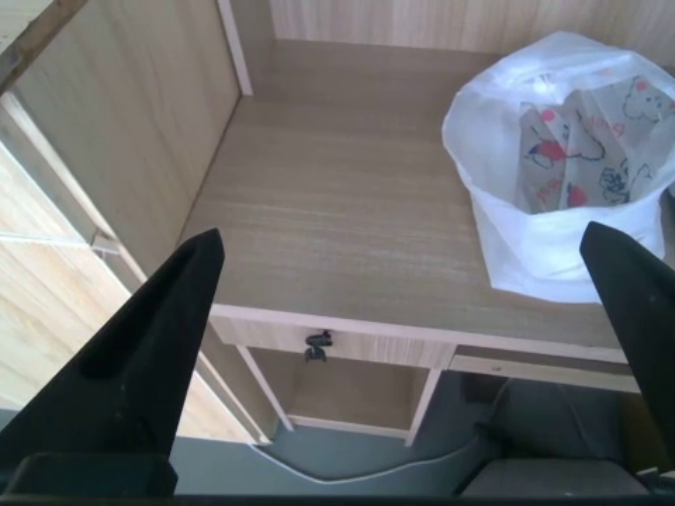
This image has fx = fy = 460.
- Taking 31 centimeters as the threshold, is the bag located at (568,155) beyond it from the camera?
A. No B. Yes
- B
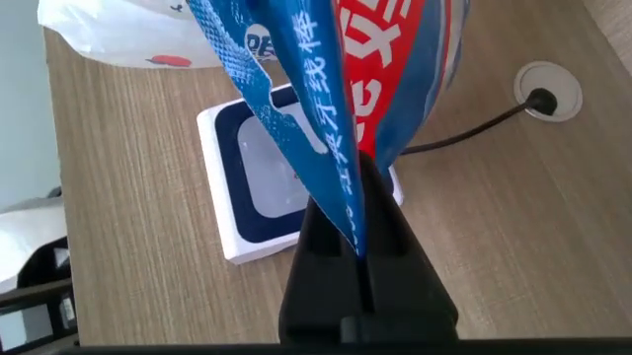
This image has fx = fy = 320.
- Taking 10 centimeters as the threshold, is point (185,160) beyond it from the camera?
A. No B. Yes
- B
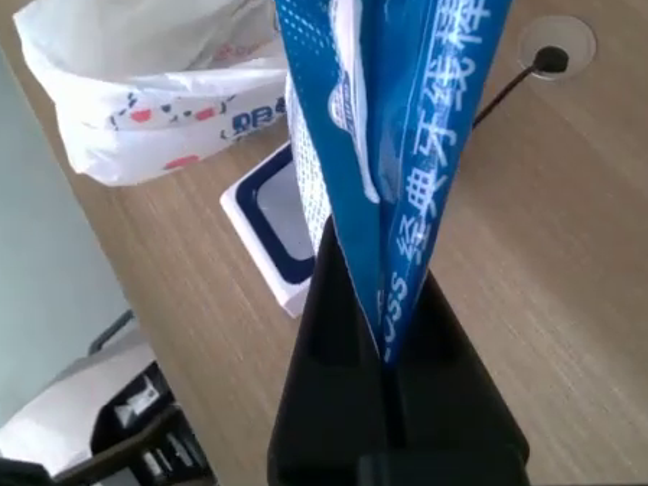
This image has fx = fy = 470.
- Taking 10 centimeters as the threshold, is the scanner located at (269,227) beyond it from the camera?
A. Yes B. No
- A
